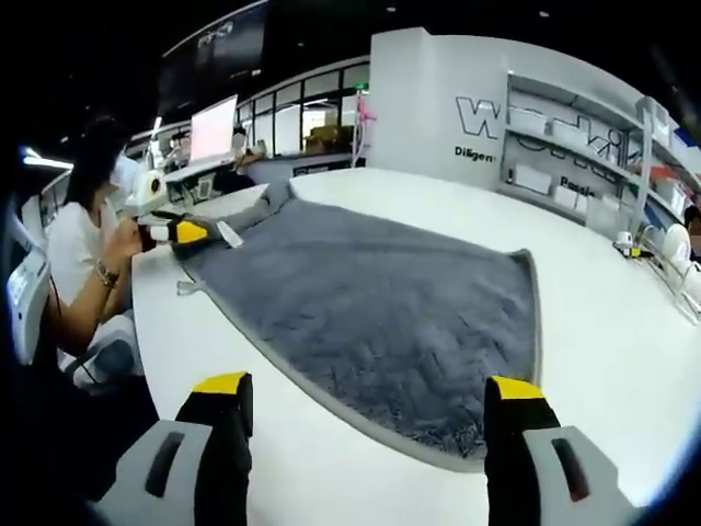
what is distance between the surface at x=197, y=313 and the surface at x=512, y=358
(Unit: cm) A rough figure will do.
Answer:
About 31 centimetres.
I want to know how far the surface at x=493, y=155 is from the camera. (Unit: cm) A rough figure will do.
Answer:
About 203 centimetres.
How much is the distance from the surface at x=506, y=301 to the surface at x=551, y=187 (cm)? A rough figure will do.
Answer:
About 234 centimetres.
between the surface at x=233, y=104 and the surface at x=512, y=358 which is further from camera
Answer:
The surface at x=233, y=104.
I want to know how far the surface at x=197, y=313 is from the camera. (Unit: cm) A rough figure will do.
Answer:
About 20 centimetres.
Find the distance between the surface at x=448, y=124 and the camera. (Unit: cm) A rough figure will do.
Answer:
About 214 centimetres.
